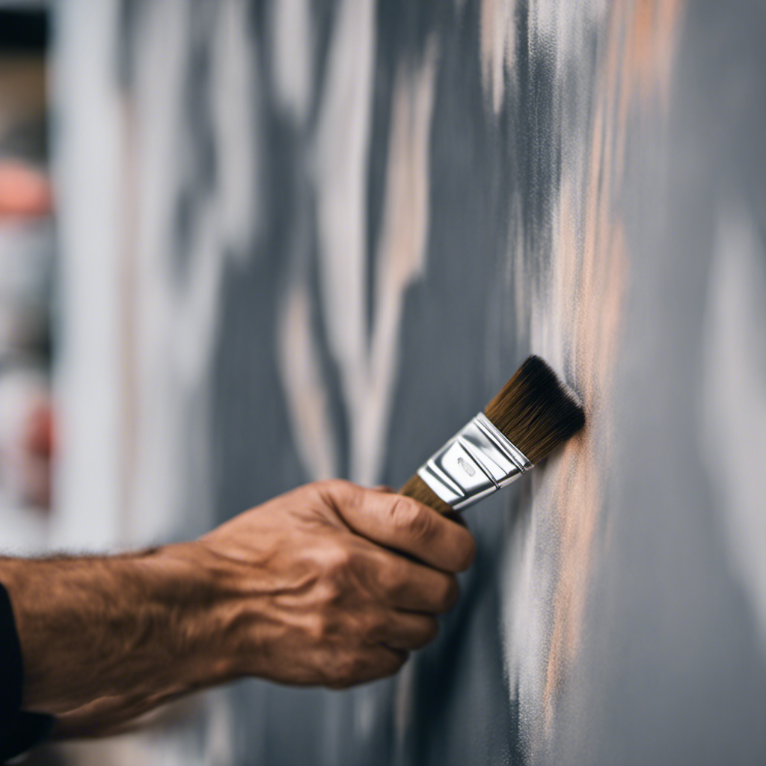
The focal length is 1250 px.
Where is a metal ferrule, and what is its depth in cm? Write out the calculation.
Pixel: (473, 464)
Edges: (429, 485), (513, 444)
Apparent size = sqrt((513 - 429)^2 + (485 - 444)^2) = 93 px
Physical size: about 3.9 cm
Distance from the camera = focal length * physical size / apparent size = 1250 * 3.9 / 93 = 52.4 cm
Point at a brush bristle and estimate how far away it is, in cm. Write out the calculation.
Pixel: (535, 410)
Edges: (518, 368), (552, 450)
Apparent size = sqrt((552 - 518)^2 + (450 - 368)^2) = 89 px
Physical size: about 3.5 cm
Distance from the camera = focal length * physical size / apparent size = 1250 * 3.5 / 89 = 49.2 cm
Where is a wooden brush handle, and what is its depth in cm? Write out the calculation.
Pixel: (424, 494)
Edges: (405, 483), (452, 512)
Apparent size = sqrt((452 - 405)^2 + (512 - 483)^2) = 55 px
Physical size: about 2.5 cm
Distance from the camera = focal length * physical size / apparent size = 1250 * 2.5 / 55 = 56.8 cm
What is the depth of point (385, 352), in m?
0.666
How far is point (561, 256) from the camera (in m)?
0.501
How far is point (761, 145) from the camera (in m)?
0.401
